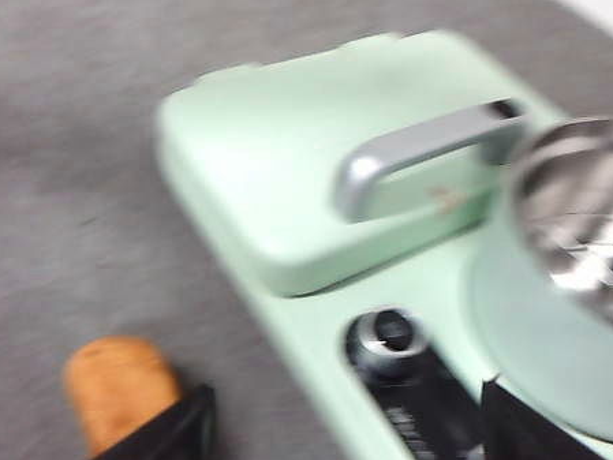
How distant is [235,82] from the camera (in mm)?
424

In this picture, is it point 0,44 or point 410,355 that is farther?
point 0,44

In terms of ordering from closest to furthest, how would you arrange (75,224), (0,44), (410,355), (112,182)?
(410,355) < (75,224) < (112,182) < (0,44)

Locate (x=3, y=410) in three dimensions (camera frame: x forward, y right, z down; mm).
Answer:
(346, -165, 99)

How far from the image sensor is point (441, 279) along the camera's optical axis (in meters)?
0.361

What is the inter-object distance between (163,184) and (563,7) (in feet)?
1.790

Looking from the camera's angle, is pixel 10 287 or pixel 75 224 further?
pixel 75 224

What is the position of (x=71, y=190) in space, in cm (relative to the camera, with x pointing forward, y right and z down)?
(46.4, -17.0, -2.8)

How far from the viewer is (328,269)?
33.8cm

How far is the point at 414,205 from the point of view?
13.99 inches

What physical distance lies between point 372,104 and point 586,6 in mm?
465

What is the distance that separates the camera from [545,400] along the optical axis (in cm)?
30.2

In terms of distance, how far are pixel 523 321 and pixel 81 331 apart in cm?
26.0

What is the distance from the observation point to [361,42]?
1.569ft

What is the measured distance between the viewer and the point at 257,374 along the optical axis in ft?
1.219

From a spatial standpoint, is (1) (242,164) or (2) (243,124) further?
(2) (243,124)

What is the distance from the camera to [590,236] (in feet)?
1.143

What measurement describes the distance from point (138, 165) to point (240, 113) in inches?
4.93

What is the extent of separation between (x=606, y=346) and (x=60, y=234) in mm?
349

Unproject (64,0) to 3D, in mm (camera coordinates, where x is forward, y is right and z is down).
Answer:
(636, -237, -225)

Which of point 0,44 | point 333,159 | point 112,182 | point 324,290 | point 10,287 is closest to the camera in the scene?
point 324,290

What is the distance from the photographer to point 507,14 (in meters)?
0.711

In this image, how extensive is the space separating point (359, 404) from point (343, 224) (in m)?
0.098
